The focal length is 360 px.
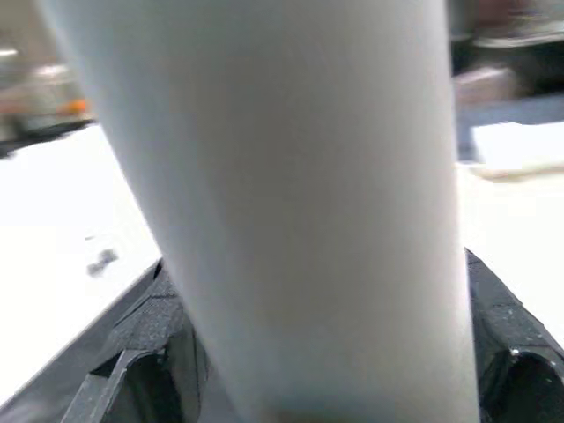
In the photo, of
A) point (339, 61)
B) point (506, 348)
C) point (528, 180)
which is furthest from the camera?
point (528, 180)

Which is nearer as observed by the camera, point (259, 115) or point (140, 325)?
point (259, 115)

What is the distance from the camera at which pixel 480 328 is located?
0.06 meters

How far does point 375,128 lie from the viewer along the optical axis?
0.137 feet

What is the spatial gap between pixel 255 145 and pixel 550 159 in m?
0.29

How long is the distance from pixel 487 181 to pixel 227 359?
287 mm

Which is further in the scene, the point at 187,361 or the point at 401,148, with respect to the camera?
the point at 187,361

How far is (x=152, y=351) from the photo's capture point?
0.06 metres

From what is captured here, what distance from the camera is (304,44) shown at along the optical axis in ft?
0.12

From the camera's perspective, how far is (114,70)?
4.2 cm

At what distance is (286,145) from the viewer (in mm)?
41

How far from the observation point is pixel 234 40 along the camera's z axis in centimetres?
3.7

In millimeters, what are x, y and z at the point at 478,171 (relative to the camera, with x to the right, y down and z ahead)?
(162, -30, 285)

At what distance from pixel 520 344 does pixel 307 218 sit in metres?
0.04

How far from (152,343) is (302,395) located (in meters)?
0.03

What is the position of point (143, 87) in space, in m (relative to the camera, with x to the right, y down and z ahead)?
(-0.016, -0.014, 0.041)

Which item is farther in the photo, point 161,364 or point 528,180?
point 528,180

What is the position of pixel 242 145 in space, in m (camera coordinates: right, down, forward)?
(-0.004, -0.007, 0.041)

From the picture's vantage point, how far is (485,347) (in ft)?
0.20

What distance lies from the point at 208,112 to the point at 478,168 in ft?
0.98

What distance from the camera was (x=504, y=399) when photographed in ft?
0.20

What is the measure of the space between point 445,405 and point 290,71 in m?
0.06

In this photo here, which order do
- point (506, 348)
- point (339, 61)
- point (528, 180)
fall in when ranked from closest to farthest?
point (339, 61) → point (506, 348) → point (528, 180)
